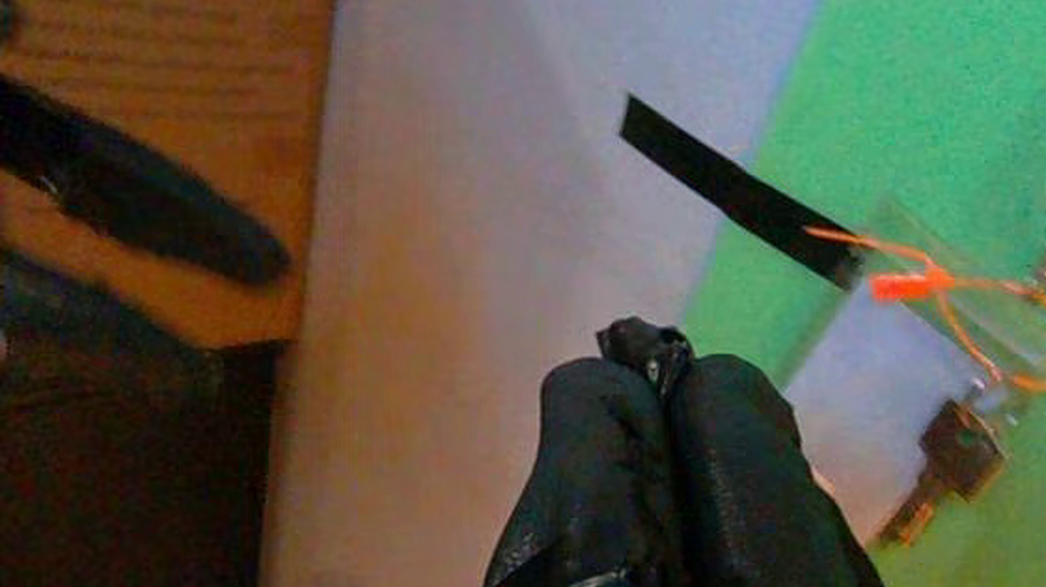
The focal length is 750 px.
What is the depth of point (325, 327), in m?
0.555
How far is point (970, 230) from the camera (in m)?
0.220
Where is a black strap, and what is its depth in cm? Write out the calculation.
Location: (765, 211)
Edge pixels: (725, 213), (749, 175)
Apparent span = sqrt((749 - 725)^2 + (213 - 175)^2) = 45 px
Physical span: about 1.7 cm
Depth = focal length * physical span / apparent span = 750 * 1.7 / 45 = 28.3 cm
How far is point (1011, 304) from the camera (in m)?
0.212
